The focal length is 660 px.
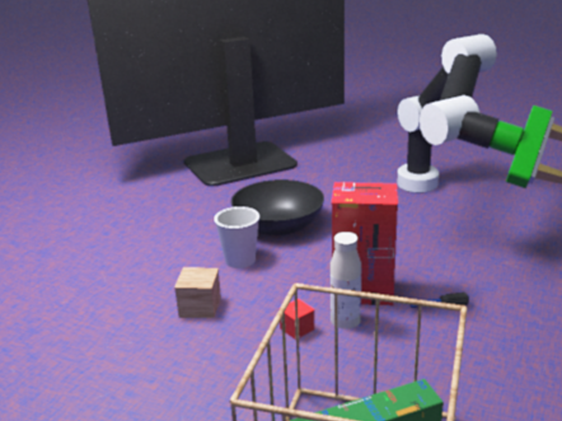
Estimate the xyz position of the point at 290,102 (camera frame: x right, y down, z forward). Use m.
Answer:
(0.022, -0.242, 1.469)

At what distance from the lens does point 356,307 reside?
0.918 metres

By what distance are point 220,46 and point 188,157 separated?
27.9 cm

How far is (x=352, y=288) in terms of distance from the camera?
2.948ft

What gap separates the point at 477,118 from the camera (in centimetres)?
97.0

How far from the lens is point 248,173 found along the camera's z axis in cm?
140.9

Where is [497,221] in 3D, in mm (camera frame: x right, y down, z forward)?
(402, 21, 1190)

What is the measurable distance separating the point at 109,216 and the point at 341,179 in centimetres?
47.0

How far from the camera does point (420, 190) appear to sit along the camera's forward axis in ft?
4.283

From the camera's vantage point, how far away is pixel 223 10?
4.333 feet

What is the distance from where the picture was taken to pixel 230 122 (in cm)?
139.5

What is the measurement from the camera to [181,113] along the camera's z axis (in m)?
1.369

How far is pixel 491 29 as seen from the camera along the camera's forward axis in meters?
2.678

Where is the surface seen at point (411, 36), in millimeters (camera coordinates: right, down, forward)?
(524, -701, 2604)
